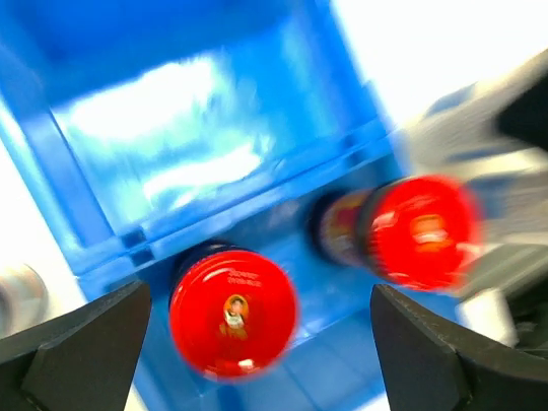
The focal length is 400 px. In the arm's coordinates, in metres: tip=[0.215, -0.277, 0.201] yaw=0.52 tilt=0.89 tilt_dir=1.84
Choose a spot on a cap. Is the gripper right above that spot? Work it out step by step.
Cap: at (233, 306)
Spot straight below the gripper: (232, 277)
Offset right in the image: about 0.001 m
Offset up in the image: about -0.014 m
Image right, in the arm's axes = (cos(yaw), sin(yaw)) = (cos(0.52), sin(0.52)) = (0.868, 0.497)
Image up, in the arm's axes = (-sin(yaw), cos(yaw)) = (-0.497, 0.868)
Move = offset right * image right + offset up * image up = 0.001 * (0.868, 0.497) + (-0.014) * (-0.497, 0.868) = (0.008, -0.012) m
Goal = tip + move = (0.215, -0.277) + (0.008, -0.012) = (0.223, -0.289) m
Distance to move = sqrt(0.008^2 + (-0.012)^2) = 0.014 m
Lined up (within 0.02 m)? 0.014 < 0.02, so yes
